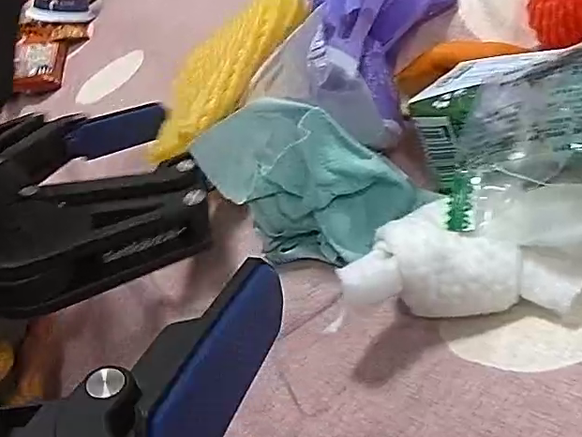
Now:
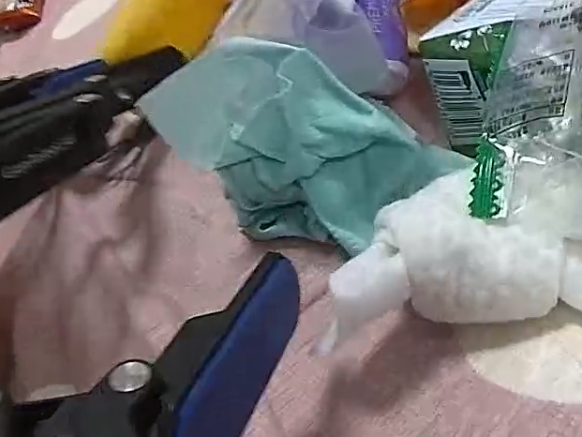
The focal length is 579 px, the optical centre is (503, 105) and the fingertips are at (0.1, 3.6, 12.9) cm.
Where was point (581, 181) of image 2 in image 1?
[533, 201]
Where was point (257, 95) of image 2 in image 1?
[280, 143]
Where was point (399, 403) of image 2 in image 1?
[392, 378]
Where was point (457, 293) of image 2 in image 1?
[438, 287]
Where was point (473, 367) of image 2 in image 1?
[451, 349]
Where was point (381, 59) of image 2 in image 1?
[379, 119]
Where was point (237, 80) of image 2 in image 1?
[264, 131]
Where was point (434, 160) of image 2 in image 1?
[422, 197]
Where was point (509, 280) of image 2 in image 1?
[477, 278]
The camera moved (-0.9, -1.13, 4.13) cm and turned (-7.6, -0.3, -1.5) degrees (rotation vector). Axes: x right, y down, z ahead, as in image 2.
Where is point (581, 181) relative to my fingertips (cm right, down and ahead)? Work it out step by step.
Same point in image 1: (533, 201)
Lens distortion: small
Without the rotation = (533, 201) rotated by (7.6, 0.3, 1.5) degrees = (534, 124)
Disparity in y = 124 - 181 = -57 px
Pixels from centre = 124 - 105 = 19 px
Depth = (focal length * move down - pixels from centre * move ahead) / disparity = (579 * (-1.13) - 19 * 4.13) / (-57) = (-654.27 - 78.47) / (-57) = -732.74 / (-57) = 12.9 cm
Right of the camera = (x - centre x) * depth / focal length = (581 - 503) * 12.9 / 579 = 1.7 cm
Down from the camera = (y - centre y) * depth / focal length = (181 - 105) * 12.9 / 579 = 1.7 cm
Offset = (right, down, depth) - fingertips = (1.7, 1.7, 12.9) - (0.1, 3.6, 12.9) = (1.6, -1.9, 0.0) cm
Between the fingers? no
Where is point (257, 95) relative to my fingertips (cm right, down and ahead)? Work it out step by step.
Same point in image 1: (280, 143)
Lens distortion: too large to triangulate
Estimated depth ~ 14.1 cm
Right of the camera ~ -6.4 cm
Down from the camera ~ -0.3 cm
Offset = (right, down, depth) - fingertips = (-6.4, -0.3, 14.1) - (0.1, 3.6, 12.9) = (-6.5, -3.9, 1.2) cm
Between the fingers? no
